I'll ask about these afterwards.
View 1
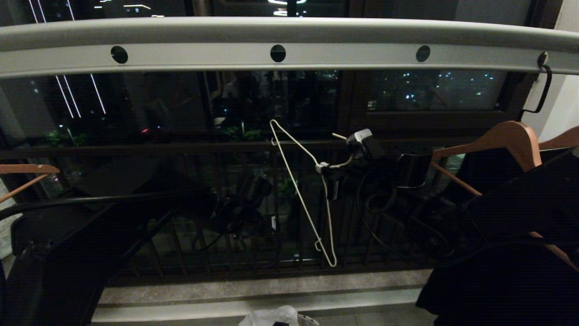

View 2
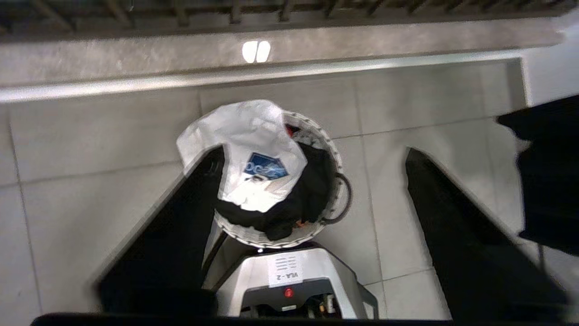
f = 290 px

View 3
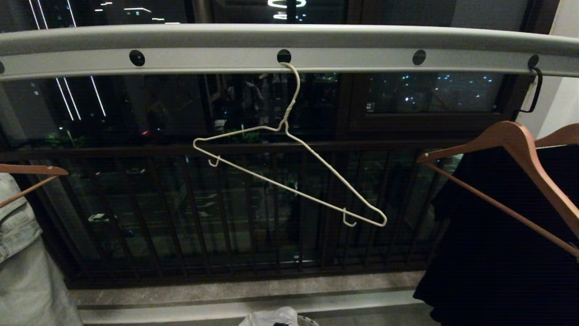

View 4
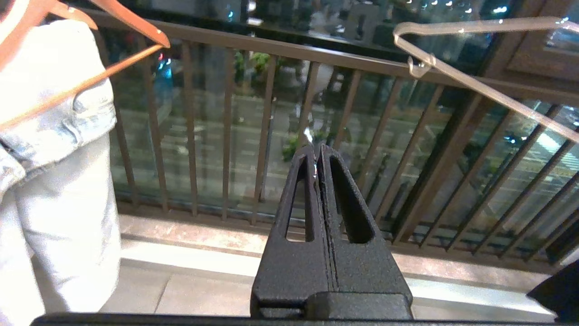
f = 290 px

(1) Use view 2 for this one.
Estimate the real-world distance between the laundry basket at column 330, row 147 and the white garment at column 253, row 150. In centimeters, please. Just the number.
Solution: 25.3
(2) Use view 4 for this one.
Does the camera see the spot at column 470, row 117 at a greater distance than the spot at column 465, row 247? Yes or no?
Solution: no
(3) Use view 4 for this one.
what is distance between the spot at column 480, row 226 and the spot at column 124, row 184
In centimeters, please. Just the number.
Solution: 153.8
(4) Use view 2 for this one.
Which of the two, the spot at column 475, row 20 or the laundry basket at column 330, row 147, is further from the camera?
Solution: spot at column 475, row 20
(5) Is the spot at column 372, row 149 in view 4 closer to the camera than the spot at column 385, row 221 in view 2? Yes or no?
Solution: yes
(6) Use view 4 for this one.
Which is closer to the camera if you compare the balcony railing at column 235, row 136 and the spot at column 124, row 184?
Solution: balcony railing at column 235, row 136
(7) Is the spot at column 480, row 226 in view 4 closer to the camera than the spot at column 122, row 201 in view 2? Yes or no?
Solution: no
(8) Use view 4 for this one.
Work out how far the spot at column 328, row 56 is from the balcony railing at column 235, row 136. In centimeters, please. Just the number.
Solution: 43.9
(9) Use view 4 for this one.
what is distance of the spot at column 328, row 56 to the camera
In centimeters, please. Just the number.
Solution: 84.9
